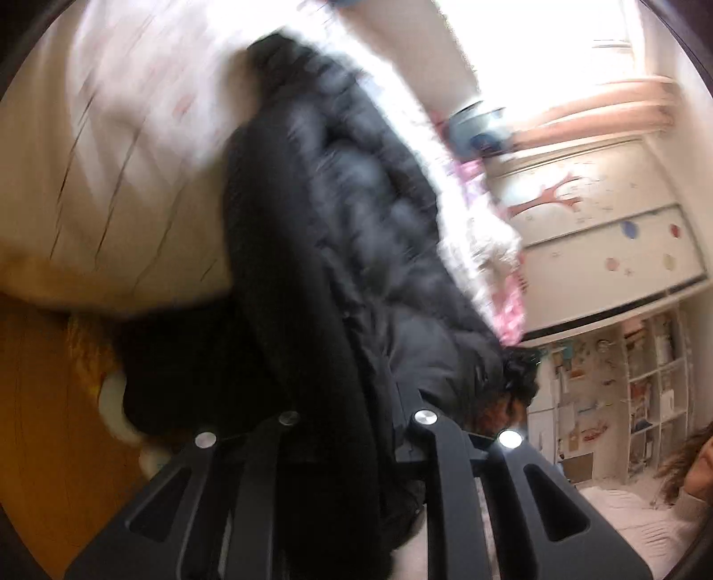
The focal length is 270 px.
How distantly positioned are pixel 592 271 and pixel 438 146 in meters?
1.28

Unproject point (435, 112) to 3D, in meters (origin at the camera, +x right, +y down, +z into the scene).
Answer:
(0.476, -1.136, 1.351)

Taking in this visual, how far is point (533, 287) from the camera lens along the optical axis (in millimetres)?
1582

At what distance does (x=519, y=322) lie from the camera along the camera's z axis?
1.30 metres

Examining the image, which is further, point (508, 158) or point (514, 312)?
point (508, 158)

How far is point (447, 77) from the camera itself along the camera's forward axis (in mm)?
1119

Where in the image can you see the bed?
(111,186)

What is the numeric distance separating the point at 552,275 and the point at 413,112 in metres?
1.34

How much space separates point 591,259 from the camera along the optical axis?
1.33 metres

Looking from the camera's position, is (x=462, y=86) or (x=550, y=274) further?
(x=550, y=274)

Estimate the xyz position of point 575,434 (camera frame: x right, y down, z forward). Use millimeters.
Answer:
(1861, 1147, 1585)

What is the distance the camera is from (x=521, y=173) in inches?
68.00

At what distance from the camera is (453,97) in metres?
1.24

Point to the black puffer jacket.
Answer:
[352, 232]

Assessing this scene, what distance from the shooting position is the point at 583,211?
1.39 m

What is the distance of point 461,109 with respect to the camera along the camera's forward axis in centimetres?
131.5

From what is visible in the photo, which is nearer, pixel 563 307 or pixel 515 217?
pixel 563 307

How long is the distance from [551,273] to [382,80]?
154.0 centimetres

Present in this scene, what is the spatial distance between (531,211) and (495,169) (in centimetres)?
42.3
